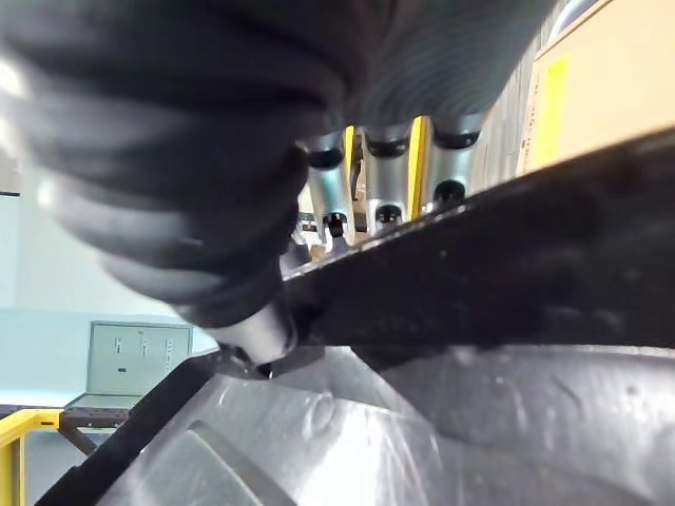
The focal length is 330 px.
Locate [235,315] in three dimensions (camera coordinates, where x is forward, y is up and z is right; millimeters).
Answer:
(89, -12, -23)

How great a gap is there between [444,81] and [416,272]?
50 millimetres

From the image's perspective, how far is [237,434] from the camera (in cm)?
12.5

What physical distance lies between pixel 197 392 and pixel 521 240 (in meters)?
0.143

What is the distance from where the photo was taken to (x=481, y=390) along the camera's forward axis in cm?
9.0

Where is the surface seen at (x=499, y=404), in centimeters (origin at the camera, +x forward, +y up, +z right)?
(8.6, -3.5, 4.6)

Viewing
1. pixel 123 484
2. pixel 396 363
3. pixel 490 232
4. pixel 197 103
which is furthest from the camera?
pixel 123 484

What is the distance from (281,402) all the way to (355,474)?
0.040 meters

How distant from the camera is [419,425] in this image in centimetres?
9.6

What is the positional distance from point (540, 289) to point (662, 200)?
0.091 feet

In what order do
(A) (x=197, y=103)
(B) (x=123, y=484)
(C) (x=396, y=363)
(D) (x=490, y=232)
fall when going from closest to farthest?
(A) (x=197, y=103) → (D) (x=490, y=232) → (C) (x=396, y=363) → (B) (x=123, y=484)

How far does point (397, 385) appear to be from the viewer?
0.346 ft

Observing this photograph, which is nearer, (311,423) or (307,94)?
(307,94)

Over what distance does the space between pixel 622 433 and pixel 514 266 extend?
4.0 cm

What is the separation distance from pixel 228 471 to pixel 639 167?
0.448 feet

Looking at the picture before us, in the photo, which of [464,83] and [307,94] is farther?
[464,83]

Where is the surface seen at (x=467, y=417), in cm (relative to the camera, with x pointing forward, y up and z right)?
(8.9, -3.9, 3.9)

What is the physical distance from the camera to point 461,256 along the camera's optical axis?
0.271 feet

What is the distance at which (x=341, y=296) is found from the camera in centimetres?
10.9

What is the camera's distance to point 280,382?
0.133 meters

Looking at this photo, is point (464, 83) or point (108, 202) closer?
point (108, 202)

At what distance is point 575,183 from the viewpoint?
0.065m

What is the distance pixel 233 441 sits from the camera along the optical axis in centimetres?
12.4
